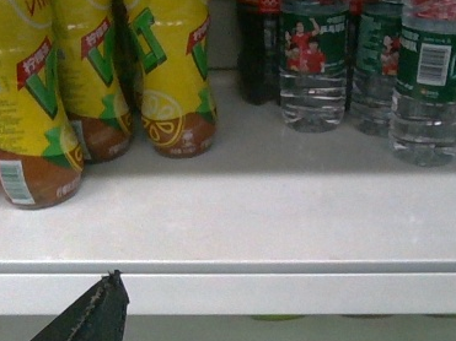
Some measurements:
Prompt: How far sideways must you move the gripper to be aligned with the dark cola bottle at column 257, row 15 (mm)?
Response: 28 mm left.

Prompt: Along the gripper's forward direction, how far do the fingertips have left to the dark cola bottle at column 257, row 15 (mm)?
Response: 433 mm.

